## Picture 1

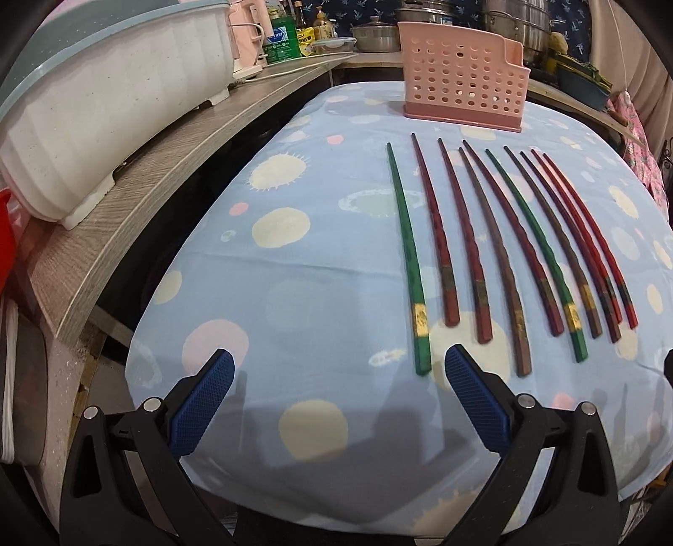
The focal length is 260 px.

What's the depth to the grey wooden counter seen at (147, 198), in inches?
approximately 6.2 inches

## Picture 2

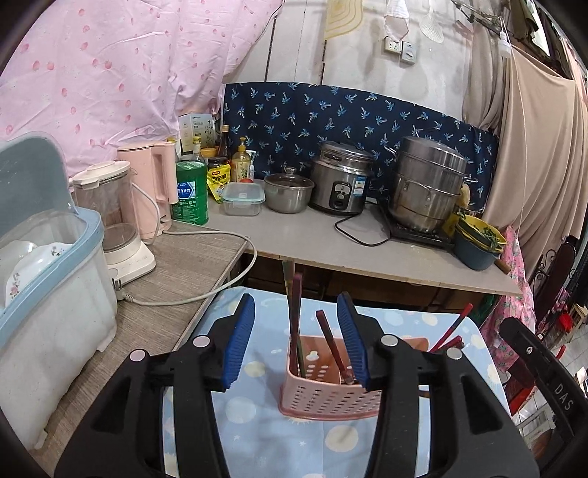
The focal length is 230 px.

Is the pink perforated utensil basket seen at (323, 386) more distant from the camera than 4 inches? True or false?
true

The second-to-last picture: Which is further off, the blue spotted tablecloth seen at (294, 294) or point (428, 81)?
point (428, 81)

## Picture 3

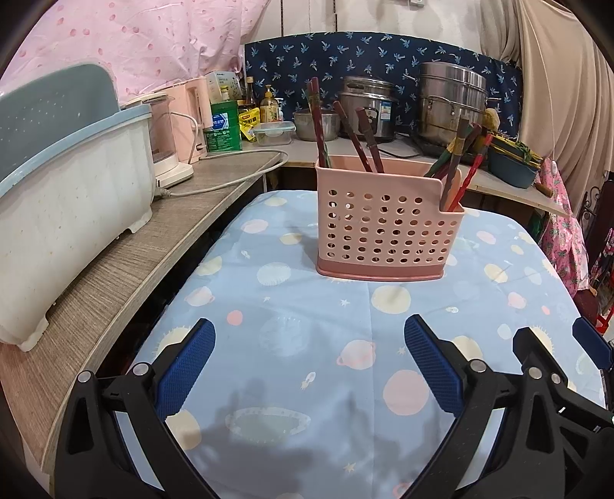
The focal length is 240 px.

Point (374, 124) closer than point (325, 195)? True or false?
false

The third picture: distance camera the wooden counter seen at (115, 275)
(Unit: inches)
approximately 8.8 inches

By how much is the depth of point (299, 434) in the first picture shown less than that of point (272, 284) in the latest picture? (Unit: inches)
7.6 inches

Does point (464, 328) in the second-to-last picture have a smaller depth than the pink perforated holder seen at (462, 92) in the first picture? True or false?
false

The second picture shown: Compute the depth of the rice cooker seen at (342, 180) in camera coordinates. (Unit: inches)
approximately 30.7 inches

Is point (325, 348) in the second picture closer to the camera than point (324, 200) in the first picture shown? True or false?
false

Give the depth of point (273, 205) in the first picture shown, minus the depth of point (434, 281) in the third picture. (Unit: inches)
-2.8 inches

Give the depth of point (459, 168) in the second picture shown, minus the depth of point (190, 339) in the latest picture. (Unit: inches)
20.6 inches

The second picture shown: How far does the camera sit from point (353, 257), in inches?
approximately 24.4 inches

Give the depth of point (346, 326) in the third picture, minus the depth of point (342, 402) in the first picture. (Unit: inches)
5.1 inches

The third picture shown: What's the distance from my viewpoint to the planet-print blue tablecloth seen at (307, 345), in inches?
approximately 9.1 inches

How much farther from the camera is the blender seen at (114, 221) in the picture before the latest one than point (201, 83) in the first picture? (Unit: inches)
5.3 inches

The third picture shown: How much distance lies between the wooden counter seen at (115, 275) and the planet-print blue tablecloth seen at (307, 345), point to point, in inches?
approximately 9.9 inches

